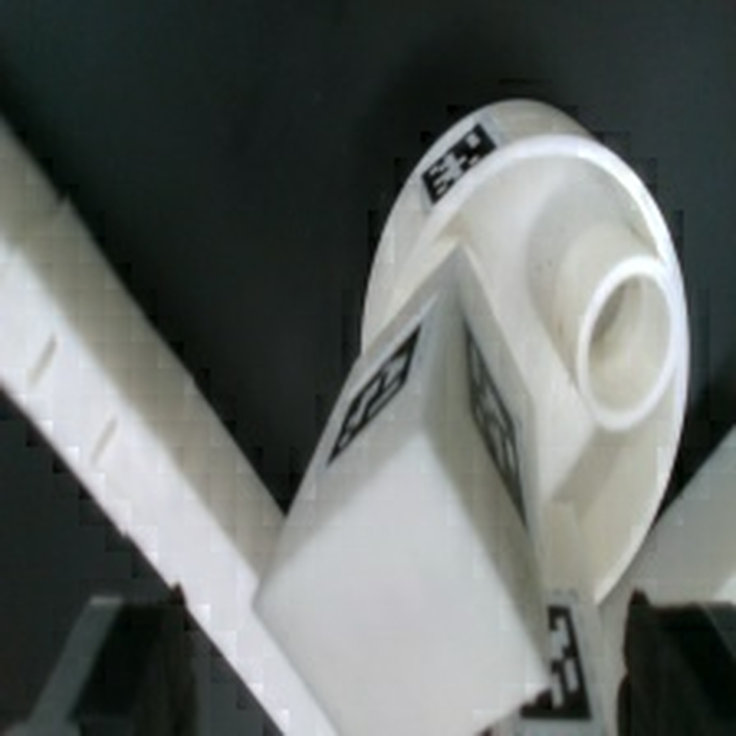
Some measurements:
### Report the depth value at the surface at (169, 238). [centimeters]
17 centimeters

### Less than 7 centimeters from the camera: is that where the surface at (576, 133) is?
no

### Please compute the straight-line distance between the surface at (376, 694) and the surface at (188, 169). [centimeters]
12 centimeters

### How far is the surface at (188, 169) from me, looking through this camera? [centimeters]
16 centimeters

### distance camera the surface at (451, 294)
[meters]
0.11 meters

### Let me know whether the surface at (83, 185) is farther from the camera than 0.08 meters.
yes

